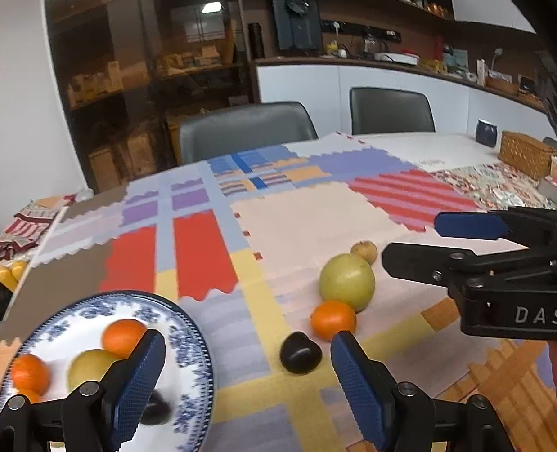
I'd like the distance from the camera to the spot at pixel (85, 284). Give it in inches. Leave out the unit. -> 10.7
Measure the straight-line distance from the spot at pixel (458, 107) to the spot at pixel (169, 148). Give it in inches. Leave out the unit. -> 71.3
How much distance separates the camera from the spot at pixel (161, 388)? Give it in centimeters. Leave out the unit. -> 15.8
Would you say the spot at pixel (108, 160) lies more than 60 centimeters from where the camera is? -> Yes
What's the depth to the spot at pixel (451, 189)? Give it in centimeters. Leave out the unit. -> 42.2
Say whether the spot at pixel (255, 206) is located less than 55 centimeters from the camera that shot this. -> Yes
